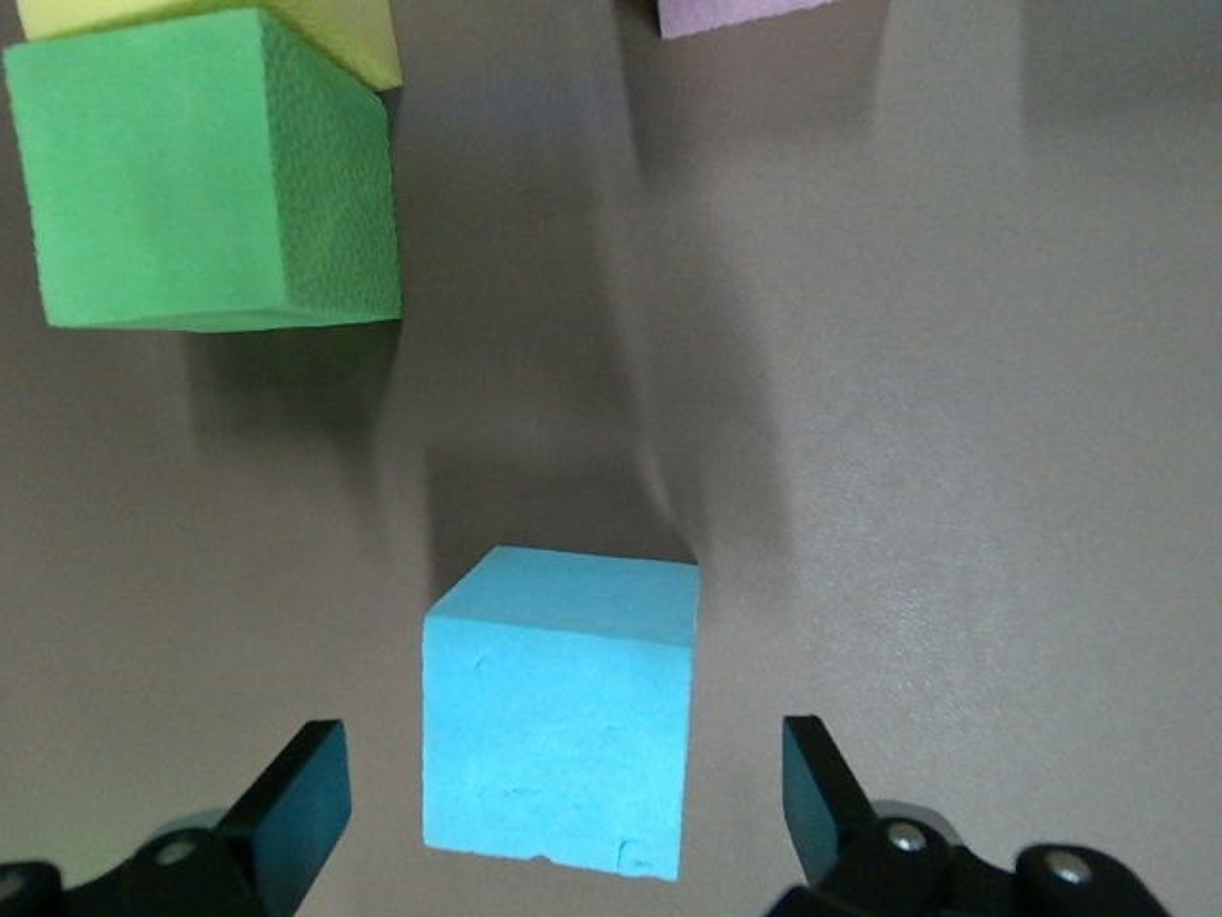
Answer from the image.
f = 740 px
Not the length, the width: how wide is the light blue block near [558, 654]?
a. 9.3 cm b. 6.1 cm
b
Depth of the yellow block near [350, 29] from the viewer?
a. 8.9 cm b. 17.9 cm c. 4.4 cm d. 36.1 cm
b
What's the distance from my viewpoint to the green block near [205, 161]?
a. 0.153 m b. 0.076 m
a
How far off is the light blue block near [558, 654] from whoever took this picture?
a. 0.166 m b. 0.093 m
a
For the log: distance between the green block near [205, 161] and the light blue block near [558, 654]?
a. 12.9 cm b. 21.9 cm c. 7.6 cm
a
